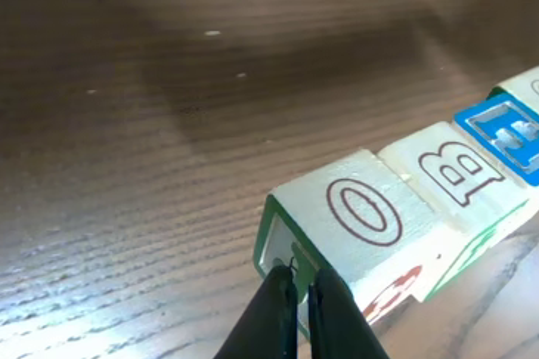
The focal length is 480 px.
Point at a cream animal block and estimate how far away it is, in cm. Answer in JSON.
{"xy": [349, 222], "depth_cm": 9.9}
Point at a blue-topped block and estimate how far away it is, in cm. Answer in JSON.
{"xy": [516, 135], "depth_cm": 13.3}
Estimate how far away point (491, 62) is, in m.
0.254
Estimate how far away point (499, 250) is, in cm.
25.6
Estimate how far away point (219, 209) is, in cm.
16.8
